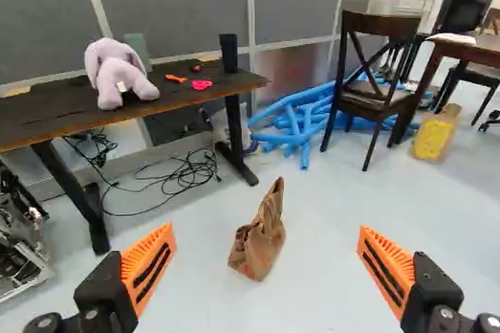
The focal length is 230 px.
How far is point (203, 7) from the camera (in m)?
1.26
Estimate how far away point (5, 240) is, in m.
0.86
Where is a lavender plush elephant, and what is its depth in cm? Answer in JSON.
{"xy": [120, 74], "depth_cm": 84.1}
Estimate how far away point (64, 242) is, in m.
1.16
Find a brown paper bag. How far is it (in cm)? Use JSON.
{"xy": [258, 244], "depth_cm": 92.5}
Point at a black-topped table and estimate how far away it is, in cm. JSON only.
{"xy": [38, 122], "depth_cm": 78.8}
